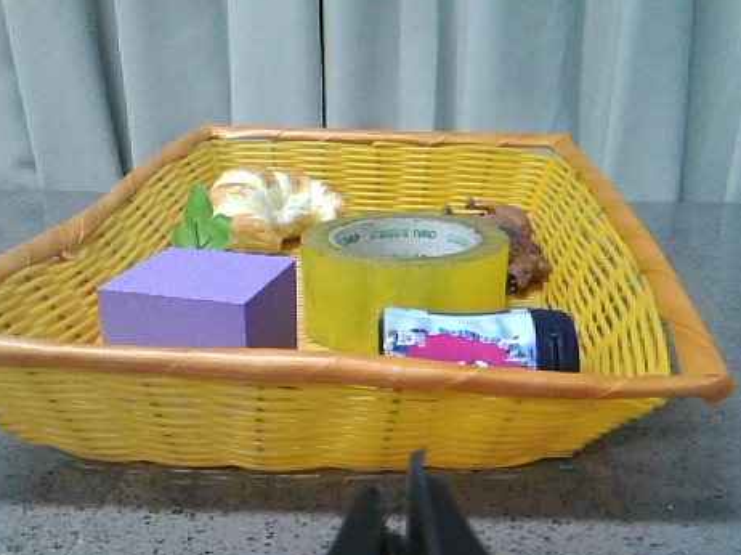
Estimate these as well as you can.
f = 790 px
**Question:** sideways move needed to align with the yellow basket at 315,400? In m, please.
**Answer:** 0.028 left

**Question:** At which pixel can you see a yellow tape roll, and how far away, in m?
**Answer:** 404,276, 0.371 m

**Question:** Give a pixel on the purple block, and its distance along the optical axis in m.
**Answer:** 198,299, 0.294 m

